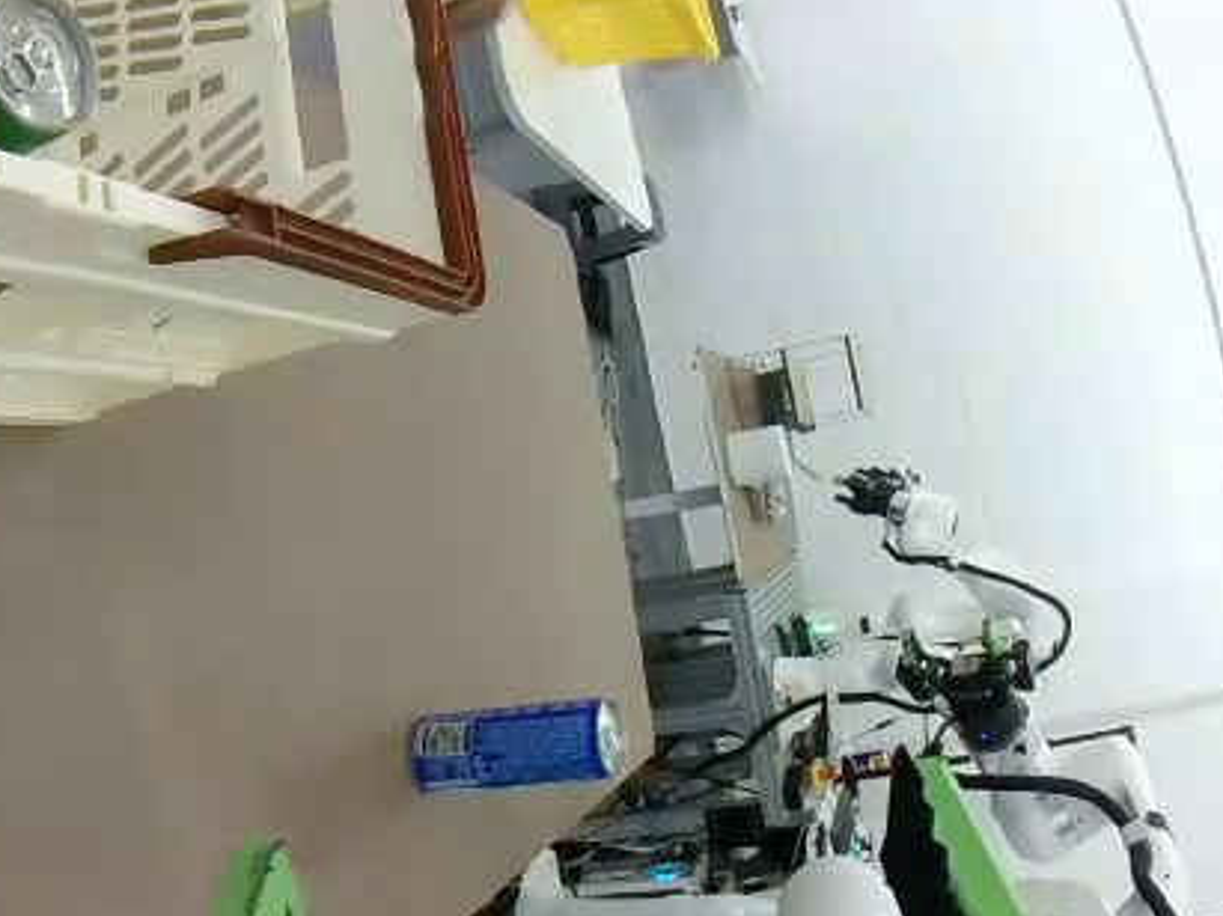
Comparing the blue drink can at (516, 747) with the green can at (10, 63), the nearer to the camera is the green can.
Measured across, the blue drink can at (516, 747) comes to five centimetres.
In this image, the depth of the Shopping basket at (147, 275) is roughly twenty-six centimetres.
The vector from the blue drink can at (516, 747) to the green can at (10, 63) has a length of forty-nine centimetres.
